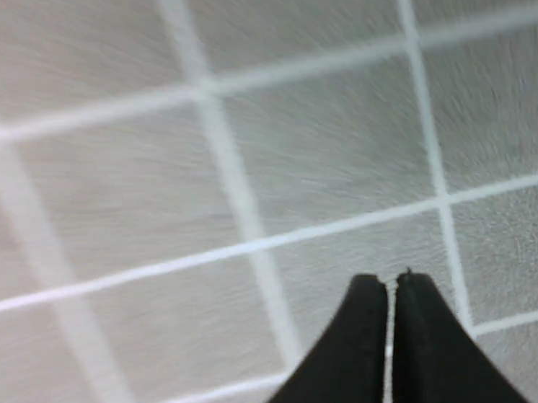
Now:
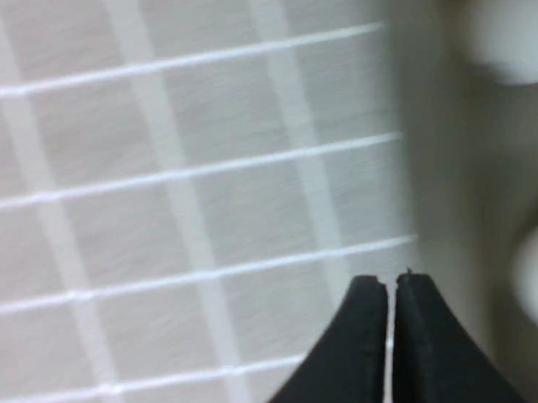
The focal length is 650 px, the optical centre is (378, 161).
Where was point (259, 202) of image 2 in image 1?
[192, 318]
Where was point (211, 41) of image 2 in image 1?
[97, 98]
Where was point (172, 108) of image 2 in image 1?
[48, 199]
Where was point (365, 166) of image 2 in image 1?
[336, 259]
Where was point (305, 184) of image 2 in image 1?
[257, 289]
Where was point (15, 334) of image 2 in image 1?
out of view
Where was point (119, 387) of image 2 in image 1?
out of view
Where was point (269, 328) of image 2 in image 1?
out of view
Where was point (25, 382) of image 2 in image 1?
out of view
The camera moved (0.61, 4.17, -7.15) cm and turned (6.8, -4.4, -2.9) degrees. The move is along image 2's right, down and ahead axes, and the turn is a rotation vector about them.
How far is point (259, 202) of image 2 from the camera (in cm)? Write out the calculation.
In image 1: (192, 318)
Lens distortion: small
Without the rotation = (192, 318) rotated by (-6.8, 4.4, 2.9) degrees = (230, 390)
Parallax in y = 390 - 202 = 188 px
Pixels from centre = 390 - 161 = 229 px
Depth = (focal length × move down - pixels from centre × move ahead) / parallax = (650 × 4.17 - 229 × (-7.15)) / 188 = (2710.5 - (-1637.35)) / 188 = 4347.85 / 188 = 23.1 cm
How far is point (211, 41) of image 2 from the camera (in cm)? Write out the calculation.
In image 1: (97, 98)
Lens distortion: small
Without the rotation = (97, 98) rotated by (-6.8, 4.4, 2.9) degrees = (157, 164)
Parallax in y = 164 - 41 = 123 px
Pixels from centre = 164 - 161 = 3 px
Depth = (focal length × move down - pixels from centre × move ahead) / parallax = (650 × 4.17 - 3 × (-7.15)) / 123 = (2710.5 - (-21.45)) / 123 = 2731.95 / 123 = 22.2 cm
